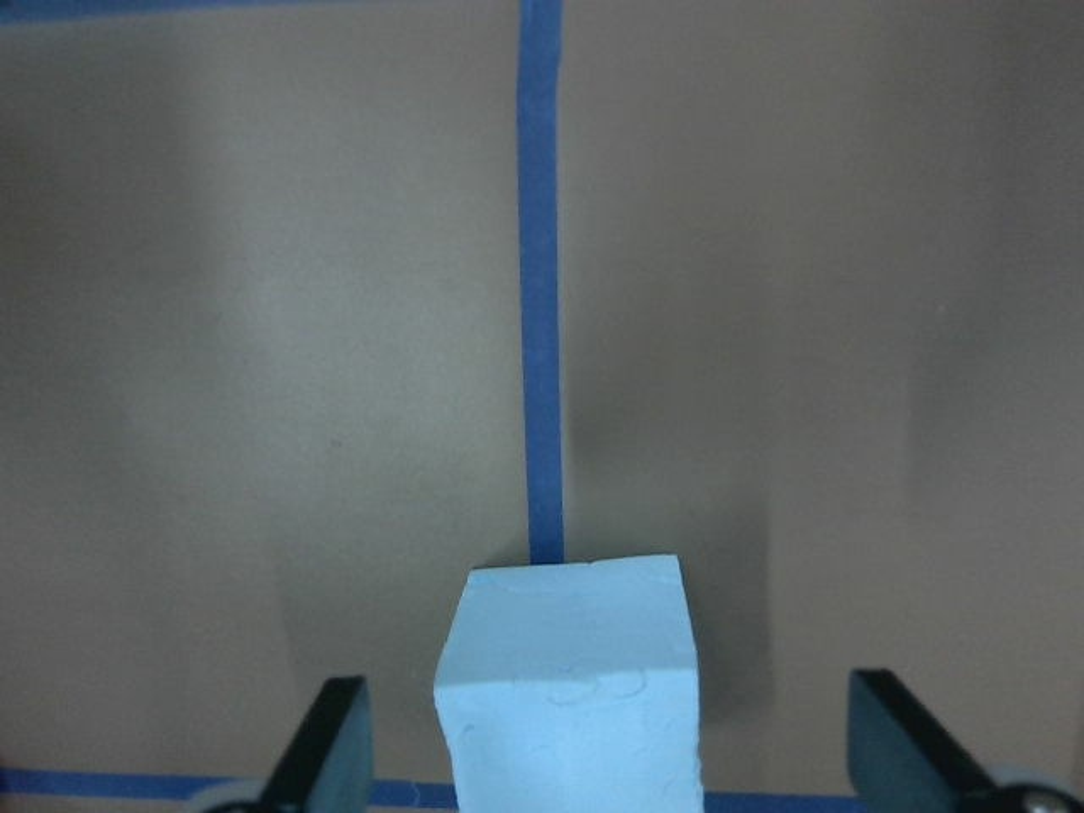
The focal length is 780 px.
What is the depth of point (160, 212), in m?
0.22
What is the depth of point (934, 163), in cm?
19.6
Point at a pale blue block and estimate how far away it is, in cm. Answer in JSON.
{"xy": [566, 693], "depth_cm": 18.2}
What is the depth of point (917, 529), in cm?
22.2
